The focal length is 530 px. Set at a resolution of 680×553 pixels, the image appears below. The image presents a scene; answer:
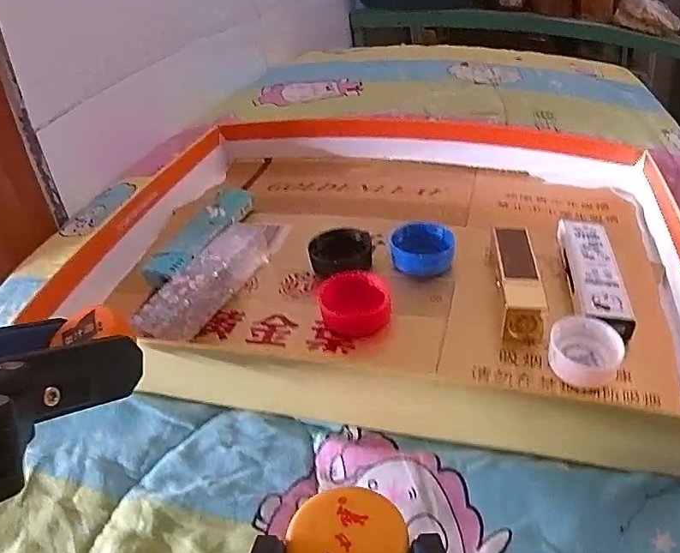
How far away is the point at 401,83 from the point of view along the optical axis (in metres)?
0.56

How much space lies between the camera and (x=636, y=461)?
14.9 centimetres

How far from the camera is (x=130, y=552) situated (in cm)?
14.8

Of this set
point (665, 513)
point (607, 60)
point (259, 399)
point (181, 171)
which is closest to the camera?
point (665, 513)

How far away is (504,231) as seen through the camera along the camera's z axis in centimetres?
24.1

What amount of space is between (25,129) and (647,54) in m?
2.30

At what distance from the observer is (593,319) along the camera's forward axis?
19.9 centimetres

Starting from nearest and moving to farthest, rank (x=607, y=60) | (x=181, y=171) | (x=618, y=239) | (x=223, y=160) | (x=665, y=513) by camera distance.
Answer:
(x=665, y=513) < (x=618, y=239) < (x=181, y=171) < (x=223, y=160) < (x=607, y=60)

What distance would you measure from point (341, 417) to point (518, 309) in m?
0.08

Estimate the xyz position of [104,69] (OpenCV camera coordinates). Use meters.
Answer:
(-0.202, -0.195, 0.410)

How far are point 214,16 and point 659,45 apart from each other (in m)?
0.95

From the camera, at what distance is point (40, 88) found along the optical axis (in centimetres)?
34.2

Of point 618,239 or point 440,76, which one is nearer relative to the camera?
point 618,239

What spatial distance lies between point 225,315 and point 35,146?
0.24 meters

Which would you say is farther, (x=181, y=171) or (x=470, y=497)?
(x=181, y=171)

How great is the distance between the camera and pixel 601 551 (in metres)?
0.13

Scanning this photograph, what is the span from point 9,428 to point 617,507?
0.564 ft

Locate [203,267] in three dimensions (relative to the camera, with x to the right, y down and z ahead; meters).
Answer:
(-0.063, -0.006, 0.240)

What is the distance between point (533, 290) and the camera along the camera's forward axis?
0.675ft

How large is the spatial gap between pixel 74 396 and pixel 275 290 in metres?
0.14

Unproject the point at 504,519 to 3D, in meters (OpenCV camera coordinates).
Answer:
(0.052, 0.074, 0.145)

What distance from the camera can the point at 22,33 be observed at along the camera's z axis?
31.3 cm
